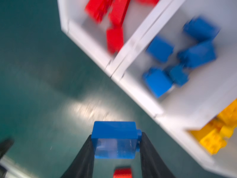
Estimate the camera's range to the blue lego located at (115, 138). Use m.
0.081 m
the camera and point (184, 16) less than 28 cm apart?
Yes
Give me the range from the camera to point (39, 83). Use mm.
220 mm
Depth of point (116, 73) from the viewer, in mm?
170 mm
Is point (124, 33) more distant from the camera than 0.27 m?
No
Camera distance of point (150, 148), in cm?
7.7 cm
